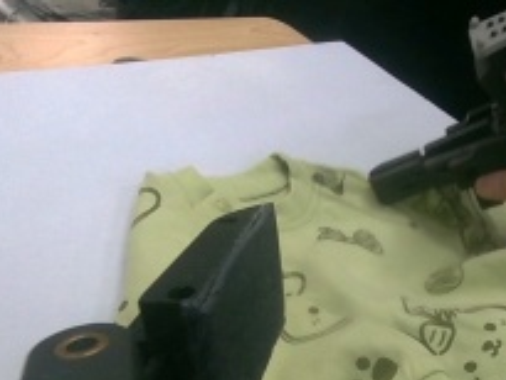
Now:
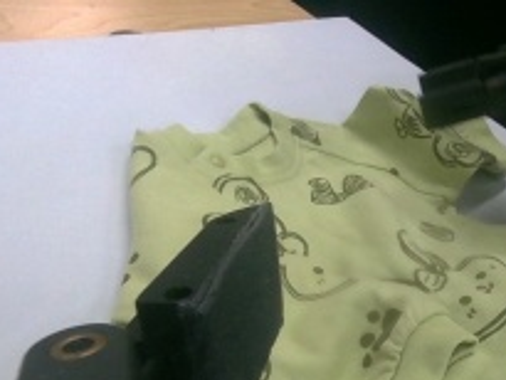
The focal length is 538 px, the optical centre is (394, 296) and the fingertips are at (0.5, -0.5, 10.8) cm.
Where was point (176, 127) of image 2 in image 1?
[188, 169]
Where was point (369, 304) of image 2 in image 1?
[360, 350]
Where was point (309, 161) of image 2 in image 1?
[325, 210]
